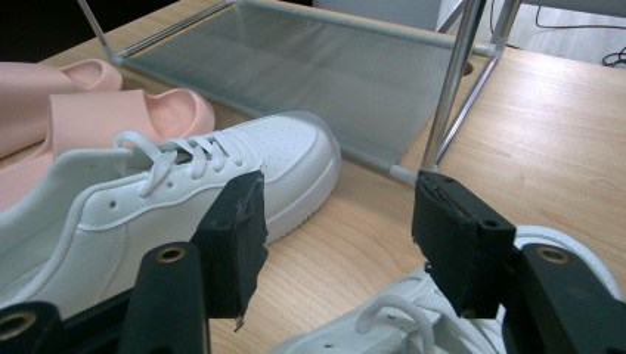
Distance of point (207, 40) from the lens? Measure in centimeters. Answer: Depth: 50 centimeters.
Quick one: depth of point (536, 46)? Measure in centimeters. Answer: Depth: 163 centimeters.
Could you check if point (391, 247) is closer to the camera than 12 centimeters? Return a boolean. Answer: false
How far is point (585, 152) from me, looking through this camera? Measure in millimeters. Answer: Its depth is about 297 millimeters.
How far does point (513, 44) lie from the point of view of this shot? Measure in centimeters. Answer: Somewhere near 165 centimeters.
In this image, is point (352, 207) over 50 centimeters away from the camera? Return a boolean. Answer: false
